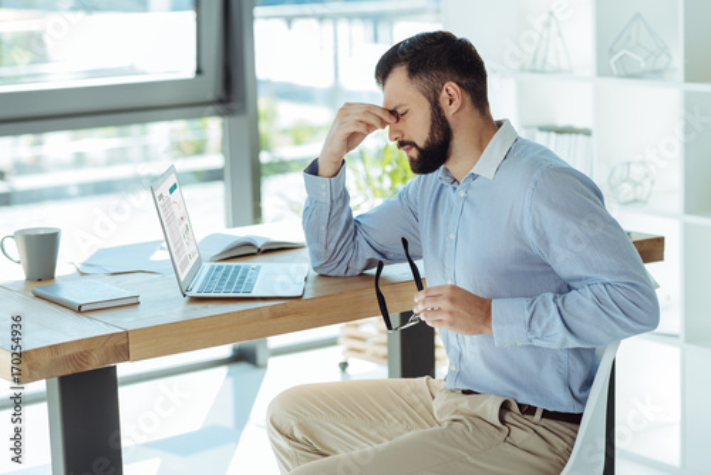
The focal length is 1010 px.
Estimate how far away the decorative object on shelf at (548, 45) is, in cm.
358.7
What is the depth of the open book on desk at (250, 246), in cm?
247.3
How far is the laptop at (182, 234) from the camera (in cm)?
216.4
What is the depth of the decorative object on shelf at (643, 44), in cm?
321.9
